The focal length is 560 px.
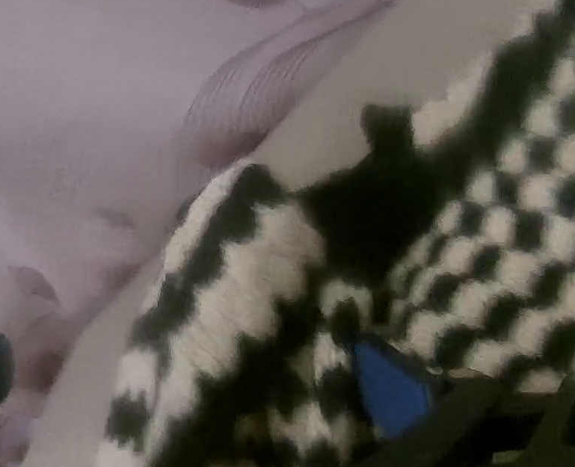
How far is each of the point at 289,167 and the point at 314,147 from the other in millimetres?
25

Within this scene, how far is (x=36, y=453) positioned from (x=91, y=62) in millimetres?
511

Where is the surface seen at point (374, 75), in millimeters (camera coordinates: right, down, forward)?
(51, -88, 303)

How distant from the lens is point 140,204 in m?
0.53

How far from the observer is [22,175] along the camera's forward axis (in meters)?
0.49

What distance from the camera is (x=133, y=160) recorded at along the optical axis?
48.4 centimetres

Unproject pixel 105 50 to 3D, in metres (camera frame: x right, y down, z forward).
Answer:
(-0.141, -0.146, 0.409)

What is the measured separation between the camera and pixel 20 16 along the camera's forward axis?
380 millimetres

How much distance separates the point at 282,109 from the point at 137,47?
125mm

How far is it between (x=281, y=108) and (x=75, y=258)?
13.23 inches

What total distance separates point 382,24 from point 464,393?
29.2 cm

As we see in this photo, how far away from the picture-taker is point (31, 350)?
75.6cm

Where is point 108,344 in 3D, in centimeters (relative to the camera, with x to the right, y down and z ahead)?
(-18.0, 11.6, 54.5)

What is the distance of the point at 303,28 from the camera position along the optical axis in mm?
400

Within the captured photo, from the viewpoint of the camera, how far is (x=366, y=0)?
37.8 cm

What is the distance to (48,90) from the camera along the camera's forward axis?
42.2 cm

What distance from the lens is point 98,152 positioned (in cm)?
47.6
